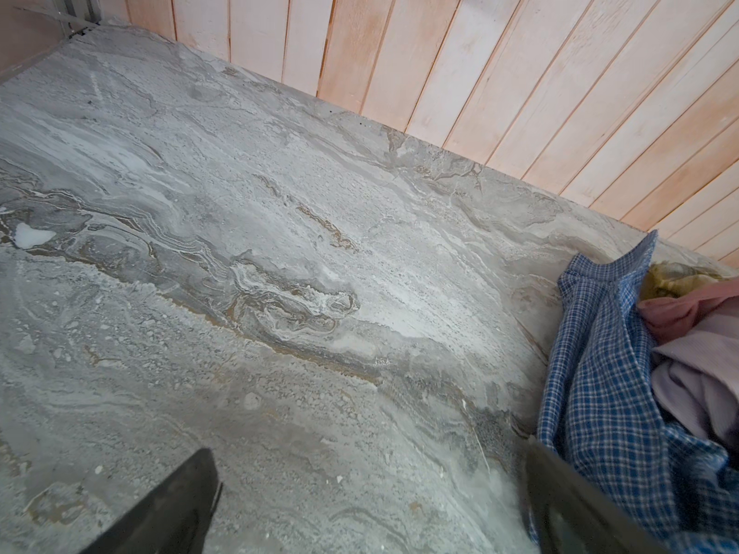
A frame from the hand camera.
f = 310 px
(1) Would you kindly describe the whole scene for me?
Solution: A grey, marble-patterned surface fills most of the view, with pale pinkish wooden panelling along the top. On the right is a heap of fabric, including a blue checked piece along with pink, mauve and yellowish ones. Two dark, blurry gripper fingers show at the bottom edge.
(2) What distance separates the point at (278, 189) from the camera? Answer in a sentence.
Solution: The estimated depth of the point at (278, 189) from the camera is 300 millimetres.
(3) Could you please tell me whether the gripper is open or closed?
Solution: It is open.
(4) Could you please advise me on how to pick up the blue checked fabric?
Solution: Pinch a raised fold and lift gently.
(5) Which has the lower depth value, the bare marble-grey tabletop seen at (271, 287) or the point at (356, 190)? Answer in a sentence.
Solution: Of the point at (356, 190) and the bare marble-grey tabletop seen at (271, 287), the one nearer the lens is the bare marble-grey tabletop seen at (271, 287).
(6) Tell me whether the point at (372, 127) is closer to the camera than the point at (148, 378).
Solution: nope
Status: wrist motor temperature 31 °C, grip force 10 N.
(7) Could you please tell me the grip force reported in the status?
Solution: The reported grip force is 10 N.
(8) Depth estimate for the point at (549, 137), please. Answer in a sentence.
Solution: In camera coordinates, the point at (549, 137) has a depth of 451 millimetres.
